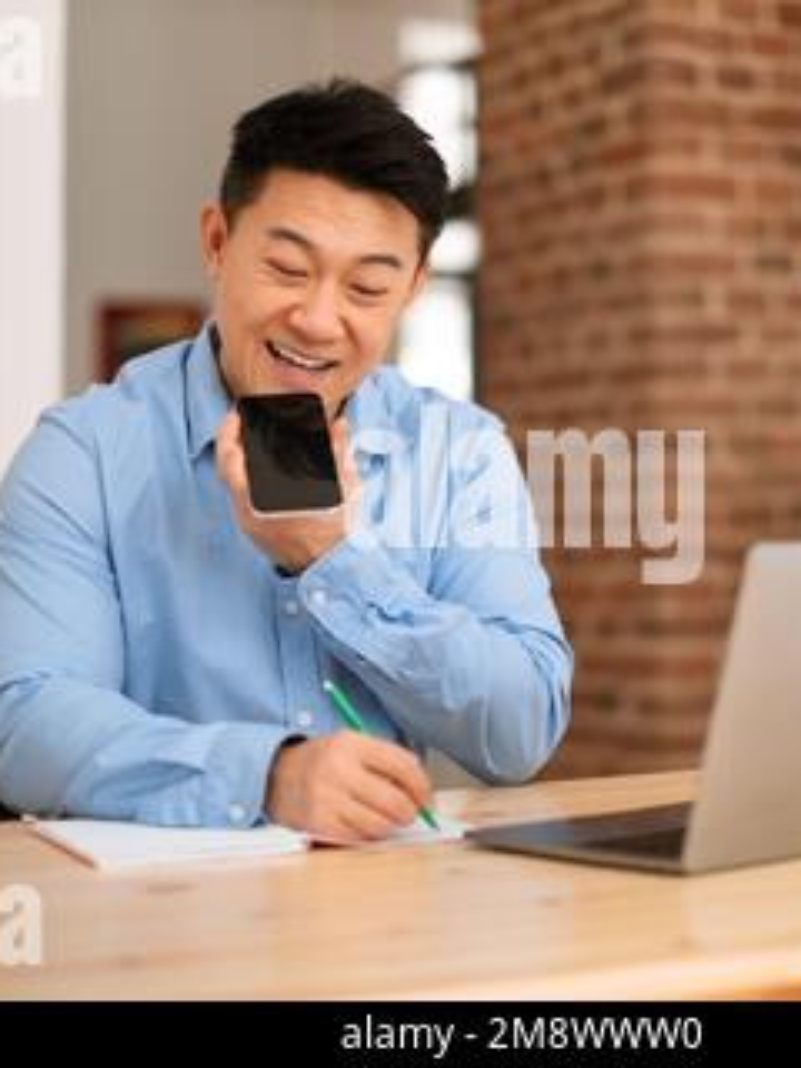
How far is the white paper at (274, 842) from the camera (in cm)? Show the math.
Edges: (37, 837), (463, 834)
Actual size ≈ 32.1 cm
Size in pixels = √((463 − 37)² + (837 − 834)²) = 426 px
Focal length ≈ 1870 px
Depth = focal length × actual size ÷ size in pixels = 1870 × 32.1 ÷ 426 = 140.9 cm
